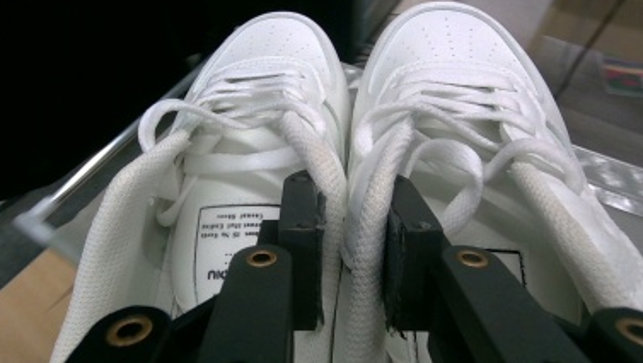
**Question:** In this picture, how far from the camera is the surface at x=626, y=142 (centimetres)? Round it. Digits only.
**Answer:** 139

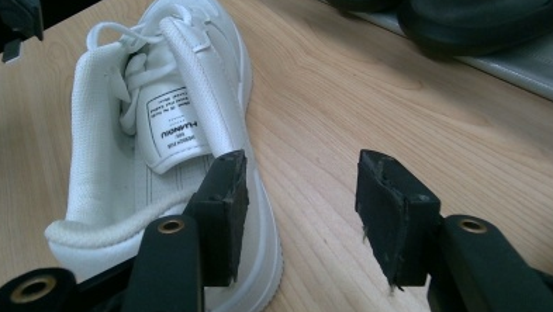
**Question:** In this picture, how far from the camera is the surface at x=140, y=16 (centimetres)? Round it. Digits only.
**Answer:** 38

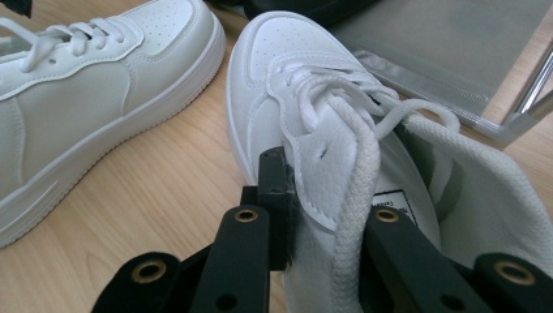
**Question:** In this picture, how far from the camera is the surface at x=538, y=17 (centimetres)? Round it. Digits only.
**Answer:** 27

